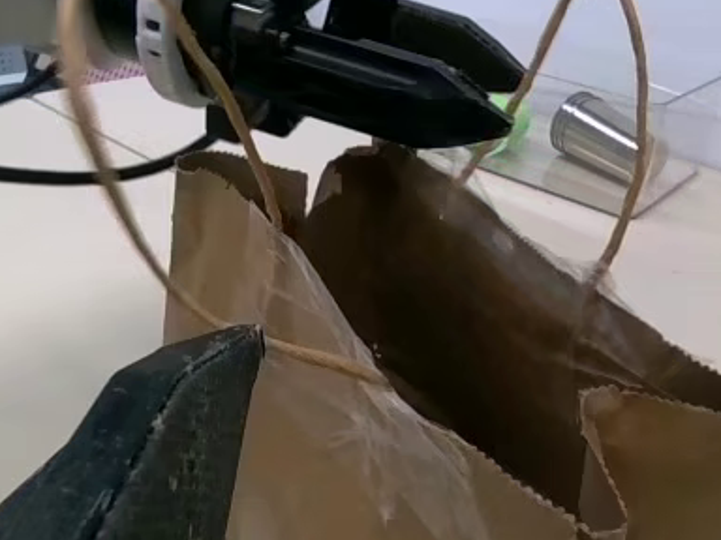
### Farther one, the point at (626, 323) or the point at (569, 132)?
the point at (569, 132)

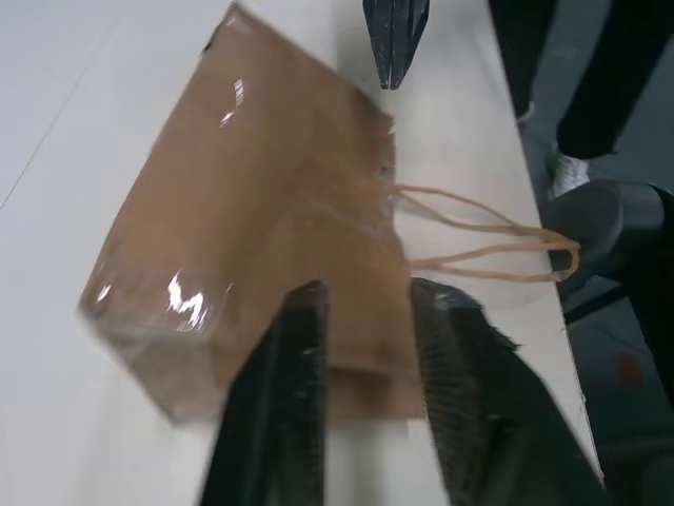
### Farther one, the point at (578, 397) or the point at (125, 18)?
the point at (125, 18)

